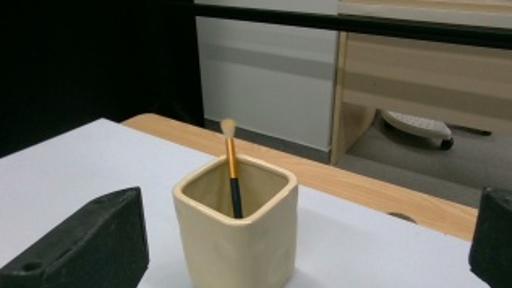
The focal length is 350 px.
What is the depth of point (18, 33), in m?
1.143
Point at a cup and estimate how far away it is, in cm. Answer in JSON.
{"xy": [238, 249], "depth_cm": 24.9}
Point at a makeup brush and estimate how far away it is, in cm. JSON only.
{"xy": [234, 177], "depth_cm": 29.5}
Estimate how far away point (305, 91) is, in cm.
155.9
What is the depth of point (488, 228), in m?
0.087
